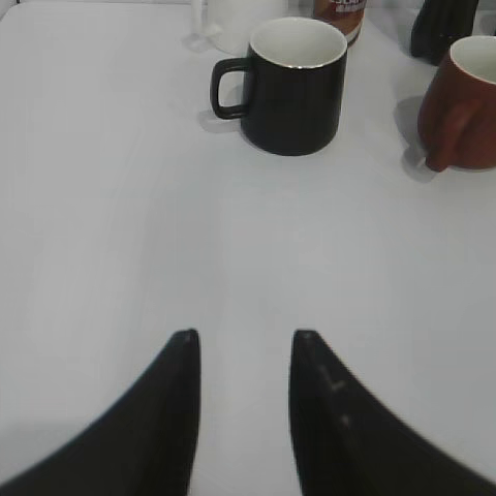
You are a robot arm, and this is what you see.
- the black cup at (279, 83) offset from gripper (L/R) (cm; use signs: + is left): -3.2
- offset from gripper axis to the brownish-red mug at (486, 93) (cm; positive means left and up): (-18.6, +3.1)
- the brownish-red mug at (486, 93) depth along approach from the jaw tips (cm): 29.7
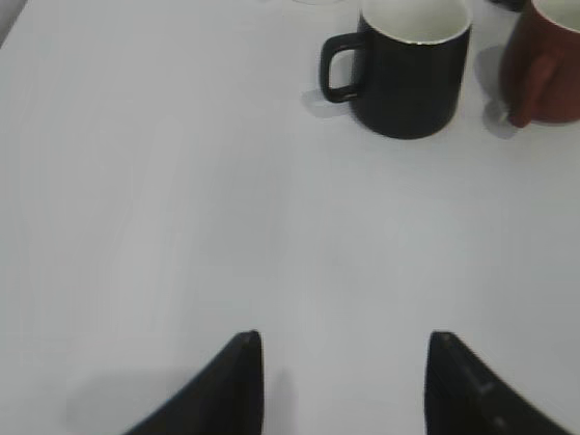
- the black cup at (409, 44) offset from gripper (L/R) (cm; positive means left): -4.8
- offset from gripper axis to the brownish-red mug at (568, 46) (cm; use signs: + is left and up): (-16.5, +6.5)
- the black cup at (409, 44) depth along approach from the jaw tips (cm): 27.0
